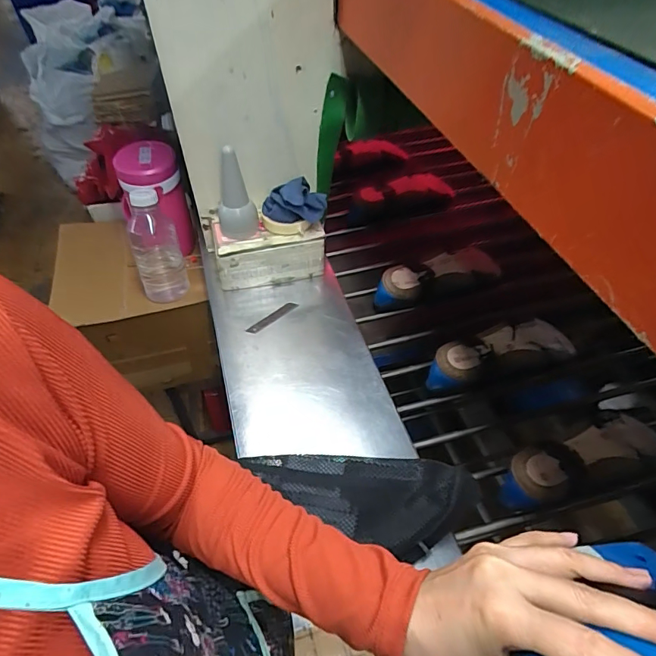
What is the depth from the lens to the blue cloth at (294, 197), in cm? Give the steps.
Edges: (262, 203), (327, 203)
Physical span across the line of sight ≈ 10.9 cm
Span in the image = 327 - 262 = 65 px
Focal length ≈ 430 px
Distance from the camera = focal length · physical span / span in the image = 430 · 10.9 / 65 = 72.1 cm
